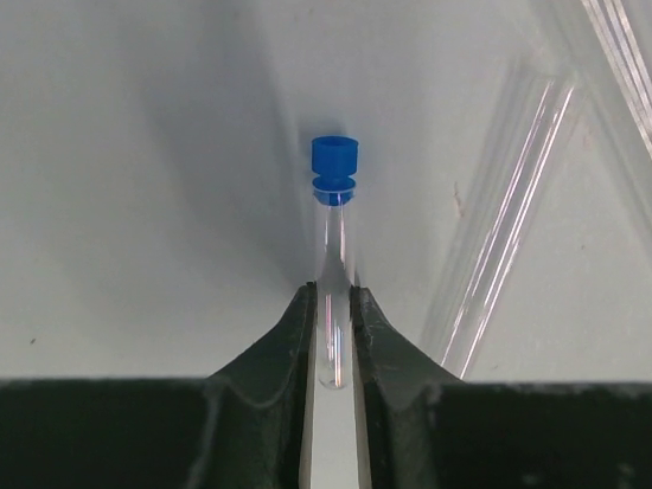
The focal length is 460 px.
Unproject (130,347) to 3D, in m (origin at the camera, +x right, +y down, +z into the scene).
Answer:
(-0.069, 0.036, 0.164)

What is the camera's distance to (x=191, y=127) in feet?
0.424

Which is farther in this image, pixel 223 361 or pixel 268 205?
pixel 223 361

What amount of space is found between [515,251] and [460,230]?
2.0cm

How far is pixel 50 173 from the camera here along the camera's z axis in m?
0.136

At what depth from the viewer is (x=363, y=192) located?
0.450ft

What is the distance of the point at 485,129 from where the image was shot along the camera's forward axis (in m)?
0.128

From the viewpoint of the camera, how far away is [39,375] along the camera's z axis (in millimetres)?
171

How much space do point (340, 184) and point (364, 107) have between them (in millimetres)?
22

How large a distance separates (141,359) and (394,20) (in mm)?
138

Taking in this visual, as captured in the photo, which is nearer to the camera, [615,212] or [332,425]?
[615,212]

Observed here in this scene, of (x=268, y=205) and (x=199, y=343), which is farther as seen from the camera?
(x=199, y=343)

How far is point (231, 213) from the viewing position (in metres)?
0.141

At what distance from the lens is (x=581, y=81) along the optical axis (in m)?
0.122

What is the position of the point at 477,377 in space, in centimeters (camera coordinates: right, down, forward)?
(5.6, 4.9, 16.9)

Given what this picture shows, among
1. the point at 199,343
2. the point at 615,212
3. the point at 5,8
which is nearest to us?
the point at 5,8

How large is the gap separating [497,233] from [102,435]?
0.430 feet

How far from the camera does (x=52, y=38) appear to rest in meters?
0.119

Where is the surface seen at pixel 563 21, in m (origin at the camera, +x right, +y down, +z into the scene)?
(0.061, -0.057, 0.115)

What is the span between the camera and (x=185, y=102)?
12.6 cm

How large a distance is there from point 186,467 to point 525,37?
0.124 metres

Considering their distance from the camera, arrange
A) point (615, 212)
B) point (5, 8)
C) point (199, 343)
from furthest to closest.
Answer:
point (199, 343) → point (615, 212) → point (5, 8)

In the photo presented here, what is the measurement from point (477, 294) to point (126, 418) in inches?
5.36
